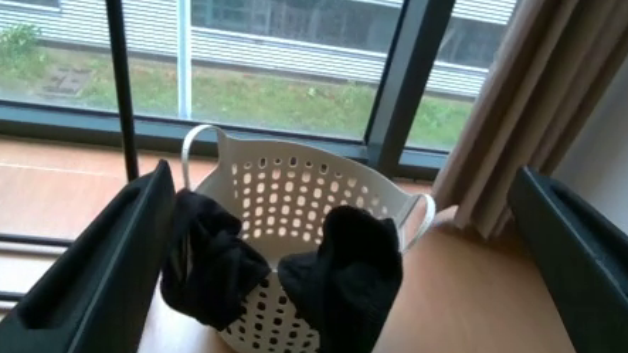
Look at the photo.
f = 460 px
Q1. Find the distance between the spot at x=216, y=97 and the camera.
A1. 1427 millimetres

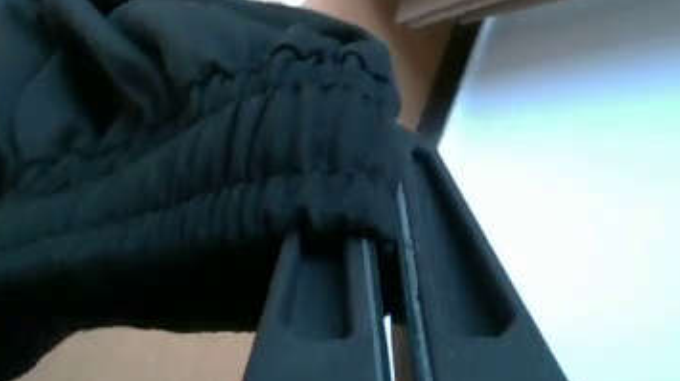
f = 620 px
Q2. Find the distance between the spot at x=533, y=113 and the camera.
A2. 1106 millimetres

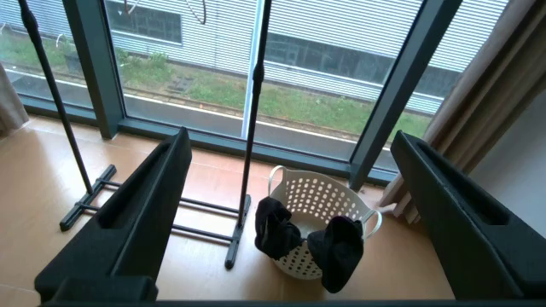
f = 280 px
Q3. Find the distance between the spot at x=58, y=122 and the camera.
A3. 1627 millimetres

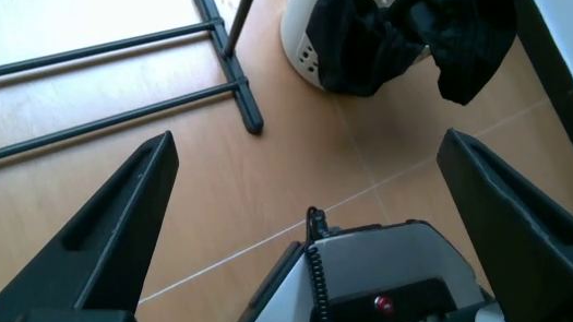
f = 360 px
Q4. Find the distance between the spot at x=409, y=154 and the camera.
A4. 985 millimetres

